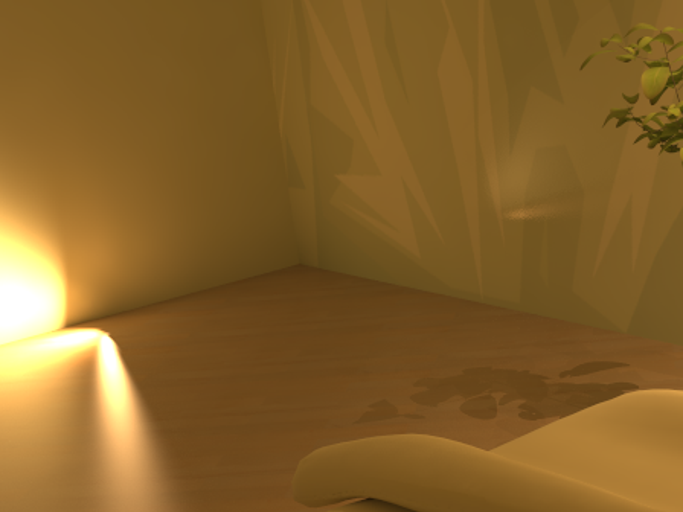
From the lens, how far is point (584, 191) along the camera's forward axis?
11.4 feet

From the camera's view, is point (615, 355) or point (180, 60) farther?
point (180, 60)

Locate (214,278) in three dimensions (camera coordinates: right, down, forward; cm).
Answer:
(-43, 8, 462)

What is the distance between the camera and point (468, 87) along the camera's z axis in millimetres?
3787

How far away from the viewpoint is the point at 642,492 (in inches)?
57.6

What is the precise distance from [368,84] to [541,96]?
795 mm

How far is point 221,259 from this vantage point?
4630 millimetres

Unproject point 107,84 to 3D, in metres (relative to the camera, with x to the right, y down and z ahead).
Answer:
(-0.73, -0.54, 4.34)

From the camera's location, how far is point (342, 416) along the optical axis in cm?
314

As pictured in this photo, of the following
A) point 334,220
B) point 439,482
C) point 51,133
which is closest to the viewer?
point 439,482

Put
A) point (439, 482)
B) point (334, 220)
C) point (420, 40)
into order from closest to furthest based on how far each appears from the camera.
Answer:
1. point (439, 482)
2. point (420, 40)
3. point (334, 220)

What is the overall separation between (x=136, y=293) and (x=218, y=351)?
2.41ft

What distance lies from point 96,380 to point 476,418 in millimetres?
1199

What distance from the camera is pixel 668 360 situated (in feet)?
10.5

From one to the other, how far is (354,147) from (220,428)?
4.68ft

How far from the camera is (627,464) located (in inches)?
61.0

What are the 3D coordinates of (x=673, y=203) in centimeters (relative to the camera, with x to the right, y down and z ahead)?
(80, -13, 323)

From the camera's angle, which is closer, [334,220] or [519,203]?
[519,203]

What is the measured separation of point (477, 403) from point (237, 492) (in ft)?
2.12

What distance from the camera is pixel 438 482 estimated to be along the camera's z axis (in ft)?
4.68

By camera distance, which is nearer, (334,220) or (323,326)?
(323,326)

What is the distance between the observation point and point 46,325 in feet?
14.1

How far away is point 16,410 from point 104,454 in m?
0.53
